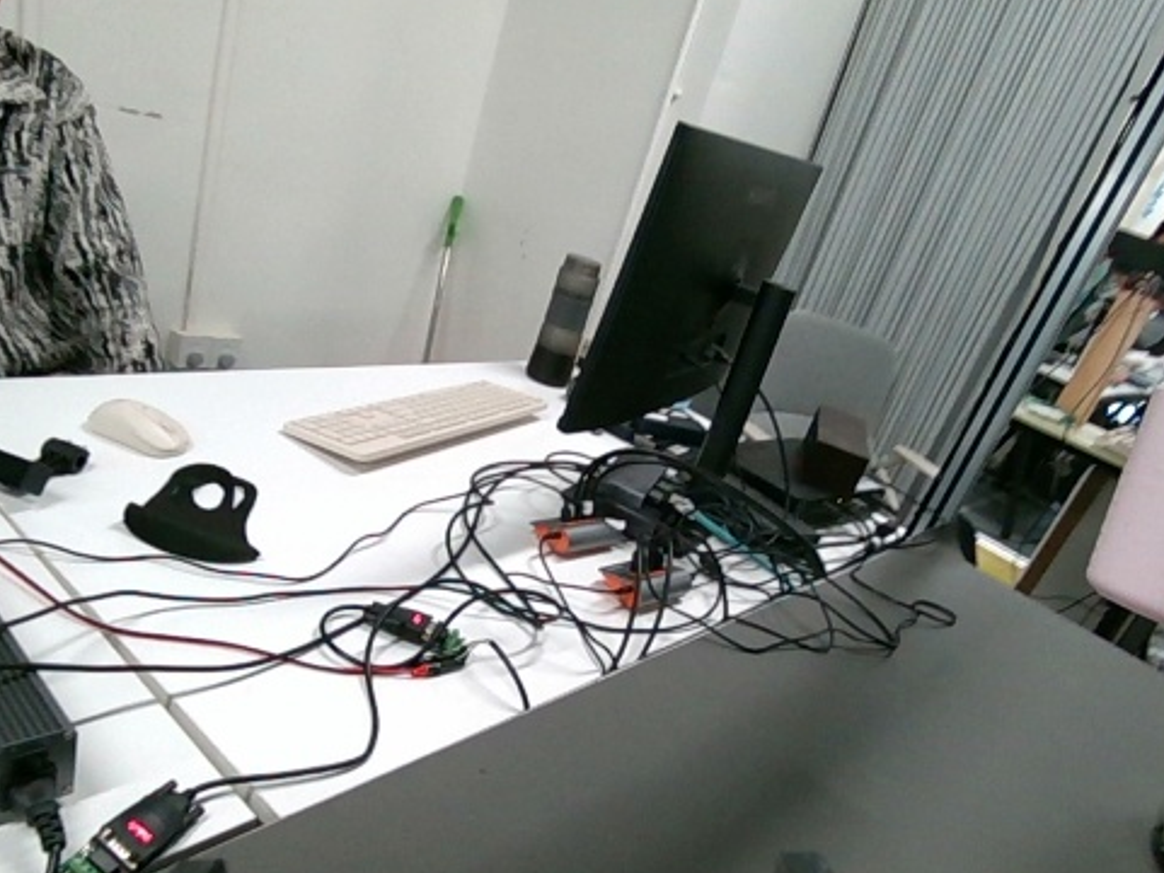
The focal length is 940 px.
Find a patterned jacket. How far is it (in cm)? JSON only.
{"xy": [59, 303], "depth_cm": 138.4}
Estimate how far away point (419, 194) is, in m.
2.575
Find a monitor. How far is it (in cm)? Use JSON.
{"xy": [727, 199], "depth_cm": 98.0}
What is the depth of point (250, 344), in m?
2.443
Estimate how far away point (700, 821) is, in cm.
73.0
